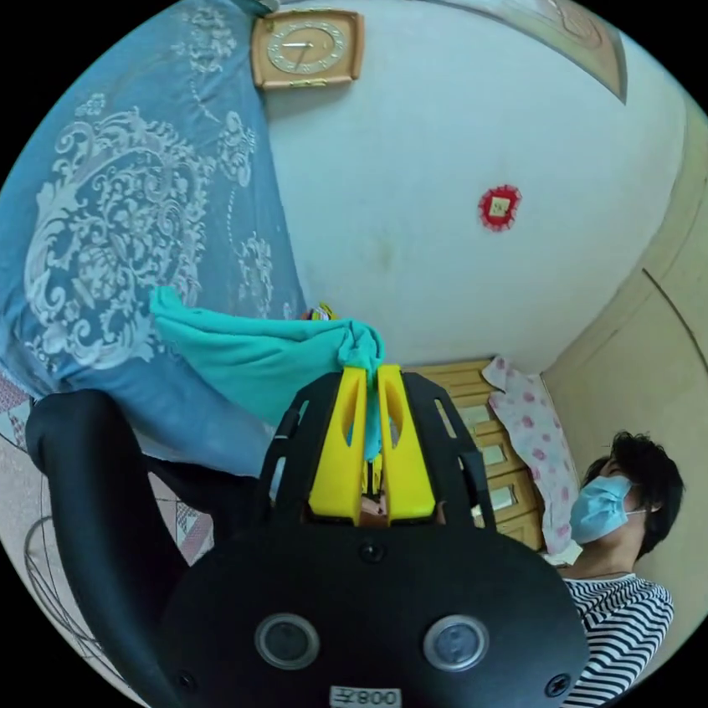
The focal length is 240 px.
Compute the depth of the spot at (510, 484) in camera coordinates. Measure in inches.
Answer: Close to 85.4in.
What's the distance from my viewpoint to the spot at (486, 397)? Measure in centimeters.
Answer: Approximately 280.6cm.
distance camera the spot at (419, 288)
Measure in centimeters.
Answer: 211.8cm from the camera.
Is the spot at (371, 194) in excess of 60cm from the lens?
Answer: yep
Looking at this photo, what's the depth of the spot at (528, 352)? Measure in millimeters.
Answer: About 3072mm.
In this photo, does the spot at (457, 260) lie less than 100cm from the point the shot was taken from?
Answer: nope
